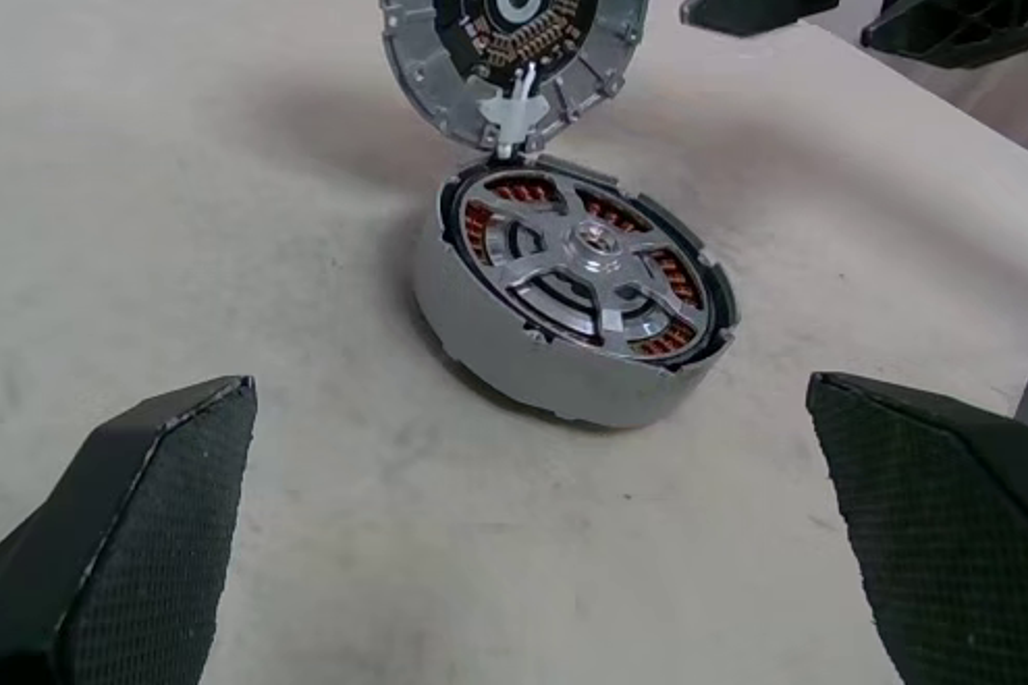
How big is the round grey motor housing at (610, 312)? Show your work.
Physical size ≈ 8.4 cm
Edge pixels: (429, 222), (712, 363)
Size in the image = √((712 - 429)² + (363 - 222)²) = 316 px
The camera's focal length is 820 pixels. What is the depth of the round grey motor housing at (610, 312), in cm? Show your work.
Depth = focal length · physical size / size in the image = 820 · 8.4 / 316 = 21.8 cm
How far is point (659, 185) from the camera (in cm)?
34.0
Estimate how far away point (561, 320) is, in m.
0.213
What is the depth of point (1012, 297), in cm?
38.2
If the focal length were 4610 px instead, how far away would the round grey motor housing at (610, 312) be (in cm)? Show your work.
Depth = focal length · physical size / size in the image = 4610 · 8.4 / 316 = 122.5 cm
